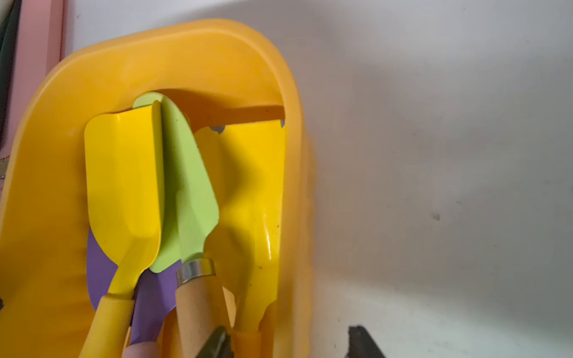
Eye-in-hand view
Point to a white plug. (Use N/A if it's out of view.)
N/A
Is a yellow shovel in the frame? True or false?
true
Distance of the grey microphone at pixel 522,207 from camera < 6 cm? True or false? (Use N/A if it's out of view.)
N/A
So how far away from us is point 503,201 in this picture in cm?
13 cm
